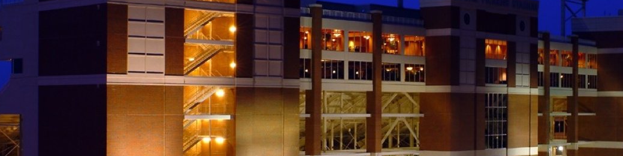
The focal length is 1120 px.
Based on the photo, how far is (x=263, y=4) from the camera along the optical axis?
237 ft

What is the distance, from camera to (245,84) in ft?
234

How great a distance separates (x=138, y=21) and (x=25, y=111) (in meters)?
11.5

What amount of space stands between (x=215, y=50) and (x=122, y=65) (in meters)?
7.14

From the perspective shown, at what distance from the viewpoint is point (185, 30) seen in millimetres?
71036

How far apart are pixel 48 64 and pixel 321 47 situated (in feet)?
63.1

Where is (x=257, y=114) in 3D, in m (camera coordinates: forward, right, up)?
(72.21, -3.46, -2.38)

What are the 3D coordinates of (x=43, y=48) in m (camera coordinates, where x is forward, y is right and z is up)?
(71.02, -16.87, 1.83)

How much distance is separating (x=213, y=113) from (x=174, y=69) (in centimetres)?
598

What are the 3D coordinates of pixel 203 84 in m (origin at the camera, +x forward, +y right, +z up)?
(69.95, -6.74, -0.39)

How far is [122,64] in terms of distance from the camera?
219ft

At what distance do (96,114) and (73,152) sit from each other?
132 inches

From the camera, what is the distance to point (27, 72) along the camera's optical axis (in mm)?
73151

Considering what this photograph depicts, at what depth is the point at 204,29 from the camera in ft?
240

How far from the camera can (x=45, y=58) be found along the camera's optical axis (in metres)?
71.0

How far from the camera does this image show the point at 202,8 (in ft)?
229

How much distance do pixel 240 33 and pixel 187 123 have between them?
261 inches

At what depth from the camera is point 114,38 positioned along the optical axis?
218 feet
